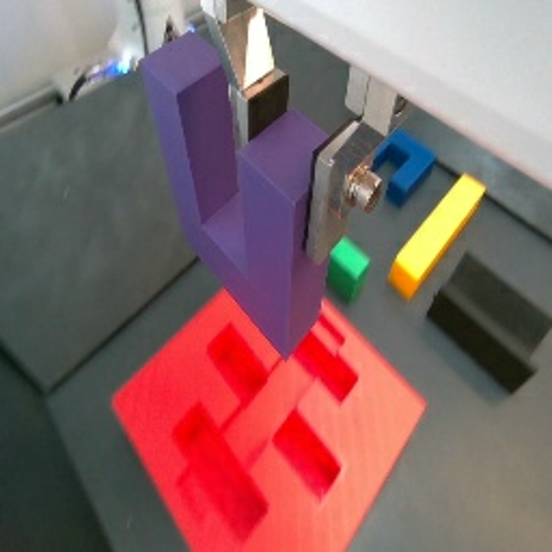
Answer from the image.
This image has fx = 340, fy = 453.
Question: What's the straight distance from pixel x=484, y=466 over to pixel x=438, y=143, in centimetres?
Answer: Around 41.3 cm, point to point.

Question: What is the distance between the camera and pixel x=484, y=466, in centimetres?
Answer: The camera is 36.9 cm from pixel x=484, y=466.

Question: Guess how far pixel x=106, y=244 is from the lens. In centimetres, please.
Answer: I'd estimate 42.5 cm.

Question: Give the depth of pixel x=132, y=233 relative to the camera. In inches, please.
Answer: The depth is 17.4 in.

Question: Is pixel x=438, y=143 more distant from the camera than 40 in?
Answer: No

